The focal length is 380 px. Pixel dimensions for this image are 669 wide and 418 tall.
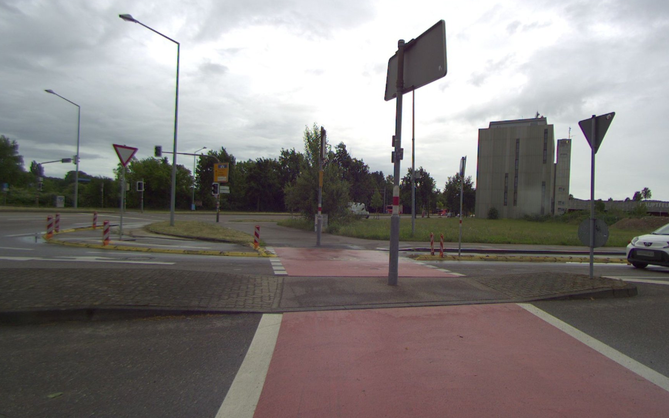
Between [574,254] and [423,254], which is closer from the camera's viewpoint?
[423,254]

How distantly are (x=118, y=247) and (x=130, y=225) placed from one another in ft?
29.0

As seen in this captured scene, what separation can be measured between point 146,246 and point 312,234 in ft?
26.7

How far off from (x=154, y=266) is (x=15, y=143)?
281 ft

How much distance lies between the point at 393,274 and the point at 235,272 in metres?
2.82

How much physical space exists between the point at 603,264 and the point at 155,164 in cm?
5986

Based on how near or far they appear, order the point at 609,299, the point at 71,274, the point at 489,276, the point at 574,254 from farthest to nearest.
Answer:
the point at 574,254 > the point at 489,276 > the point at 609,299 > the point at 71,274

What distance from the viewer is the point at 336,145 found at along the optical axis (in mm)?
53873

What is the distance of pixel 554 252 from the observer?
1441cm

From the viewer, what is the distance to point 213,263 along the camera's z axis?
26.8ft

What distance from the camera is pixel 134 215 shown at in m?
30.3

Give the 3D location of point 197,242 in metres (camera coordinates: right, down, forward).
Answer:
(-4.53, 1.07, 12.79)

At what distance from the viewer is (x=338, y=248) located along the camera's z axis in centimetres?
1281

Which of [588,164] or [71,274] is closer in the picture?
[71,274]

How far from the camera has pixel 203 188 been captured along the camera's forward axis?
219 feet

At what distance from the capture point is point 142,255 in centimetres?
907

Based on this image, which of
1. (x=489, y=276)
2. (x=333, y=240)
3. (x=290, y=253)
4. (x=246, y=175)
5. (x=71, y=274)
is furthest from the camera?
(x=246, y=175)

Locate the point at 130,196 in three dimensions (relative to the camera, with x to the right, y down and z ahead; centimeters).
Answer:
(-3126, -188, 5973)

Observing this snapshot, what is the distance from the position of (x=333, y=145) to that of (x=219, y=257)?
151 feet

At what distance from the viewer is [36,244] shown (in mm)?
10302

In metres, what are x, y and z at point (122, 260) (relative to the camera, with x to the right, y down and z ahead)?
(-4.44, 1.03, 8.15)

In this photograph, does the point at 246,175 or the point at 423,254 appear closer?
the point at 423,254

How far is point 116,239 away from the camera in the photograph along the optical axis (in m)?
12.8
